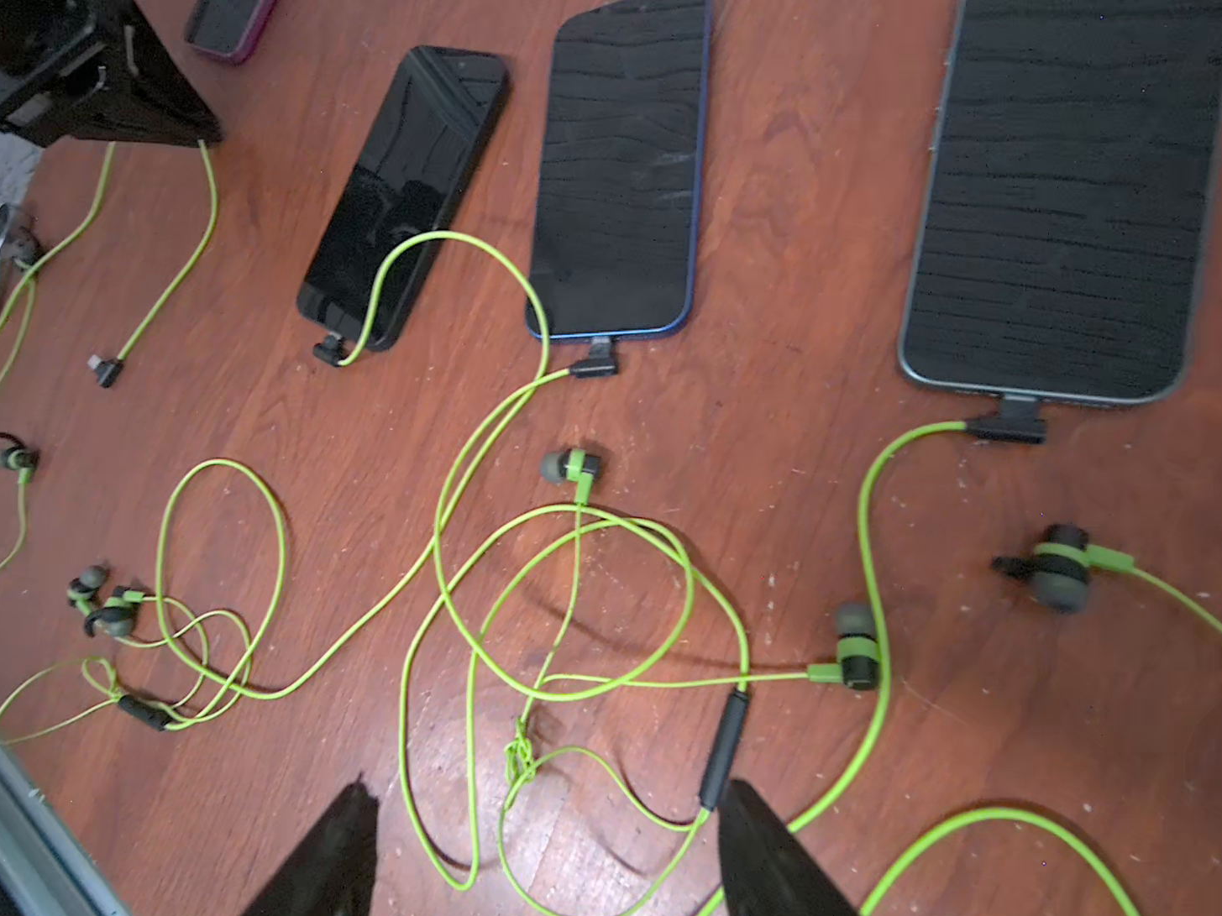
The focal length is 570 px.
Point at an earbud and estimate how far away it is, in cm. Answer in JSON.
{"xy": [1060, 564], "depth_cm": 15.5}
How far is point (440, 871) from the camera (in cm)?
21.5
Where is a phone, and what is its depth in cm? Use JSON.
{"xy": [623, 141], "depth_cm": 23.9}
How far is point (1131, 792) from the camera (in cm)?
15.1
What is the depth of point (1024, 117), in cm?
18.5
